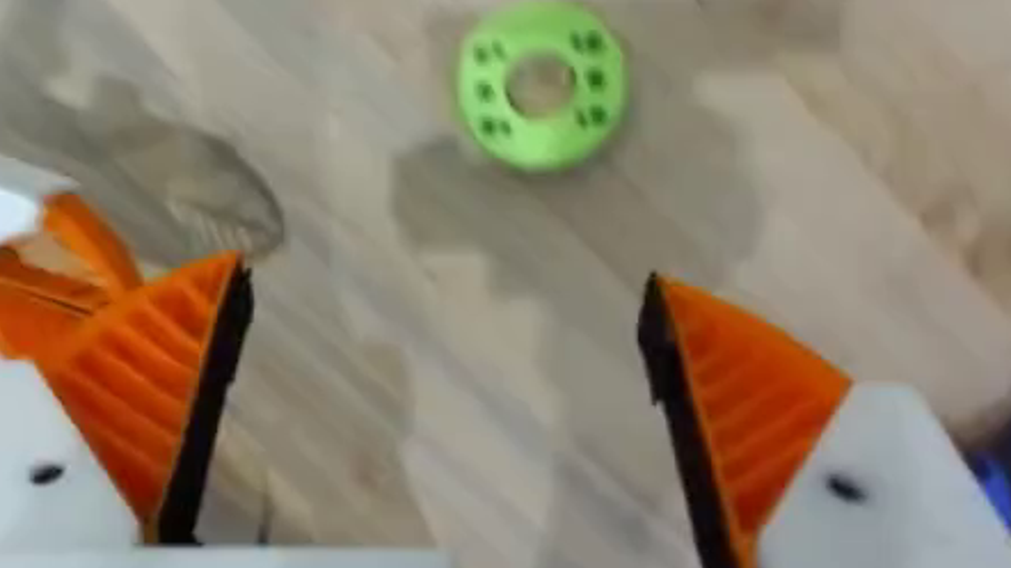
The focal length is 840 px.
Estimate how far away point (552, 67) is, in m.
0.447
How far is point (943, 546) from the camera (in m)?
0.118
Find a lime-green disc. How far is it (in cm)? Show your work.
Location: (536, 33)
Edges: (458, 85), (627, 85)
Size in pixels = 627 − 458 = 169 px
Actual size ≈ 8.7 cm
Depth = focal length × actual size / size in pixels = 840 × 8.7 / 169 = 43.2 cm
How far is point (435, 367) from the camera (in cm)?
50.0
